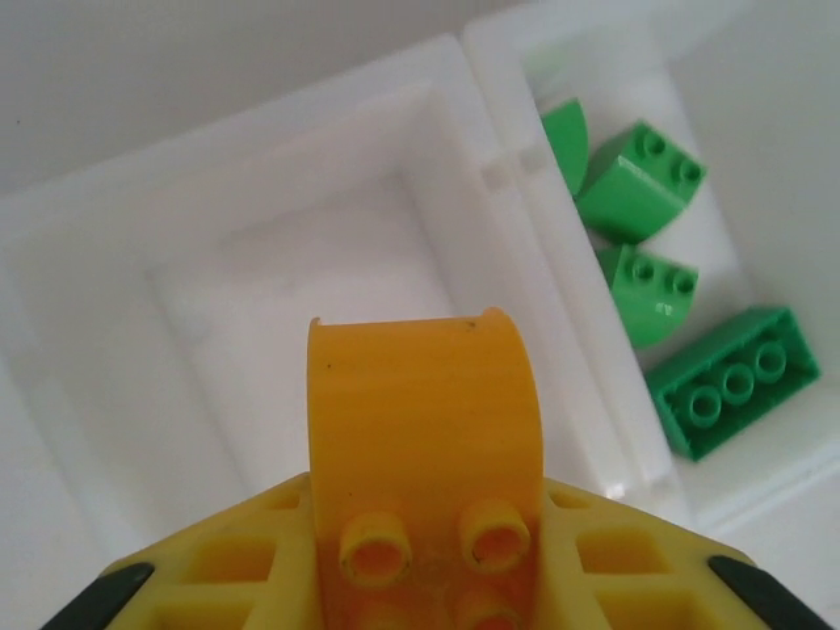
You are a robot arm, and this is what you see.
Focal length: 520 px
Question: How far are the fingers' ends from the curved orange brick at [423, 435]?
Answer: 31 millimeters

